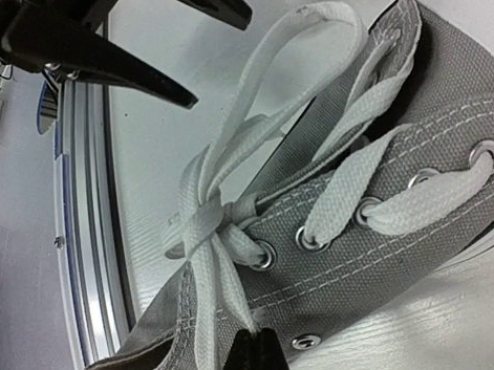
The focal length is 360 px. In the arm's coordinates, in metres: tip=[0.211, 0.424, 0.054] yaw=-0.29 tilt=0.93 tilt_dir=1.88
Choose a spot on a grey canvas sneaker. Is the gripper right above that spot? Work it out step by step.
Grey canvas sneaker: pixel (431, 143)
Where the gripper would land: (288, 332)
Offset right in the picture ≈ 0.049 m
Offset up in the picture ≈ 0.049 m
Picture right, in the arm's axes = (cos(yaw), sin(yaw)) = (cos(-0.29), sin(-0.29)) = (0.958, -0.286)
Picture up, in the arm's axes = (-sin(yaw), cos(yaw)) = (0.286, 0.958)
Move = offset right × picture right + offset up × picture up = 0.049 × (0.958, -0.286) + 0.049 × (0.286, 0.958) = (0.061, 0.033) m
Target = tip + move = (0.211, 0.424) + (0.061, 0.033) = (0.272, 0.457) m
Distance to move = √(0.061² + 0.033²) = 0.069 m
Lined up (within 0.02 m)? 0.069 ≥ 0.02, so no
